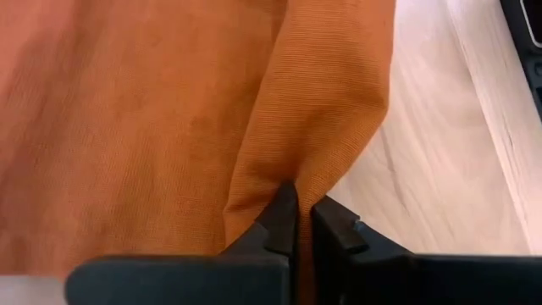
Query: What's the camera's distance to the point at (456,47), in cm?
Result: Approx. 14.3 centimeters
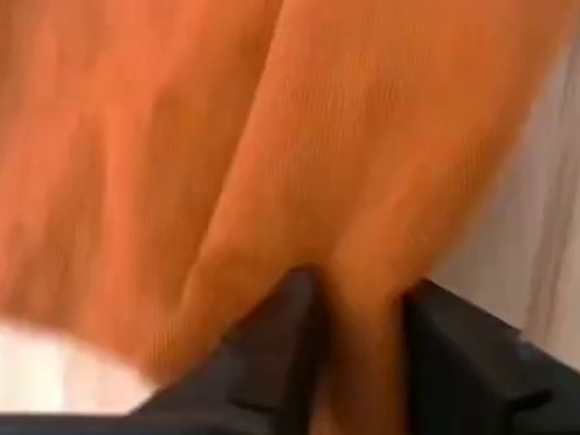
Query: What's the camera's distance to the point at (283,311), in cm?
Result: Approx. 8.5 centimeters
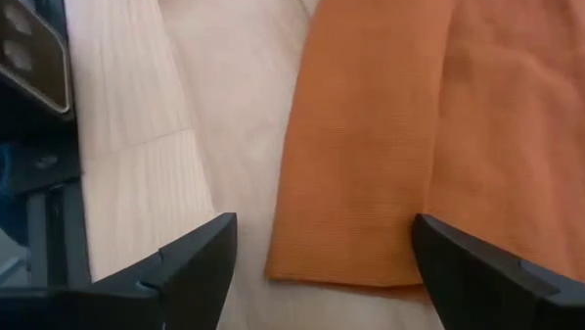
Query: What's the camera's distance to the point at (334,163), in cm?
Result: Approx. 11.9 centimeters
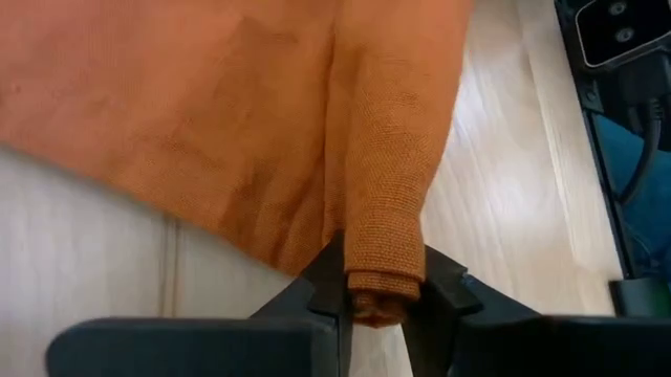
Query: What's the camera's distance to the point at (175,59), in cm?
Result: Approx. 10.3 centimeters
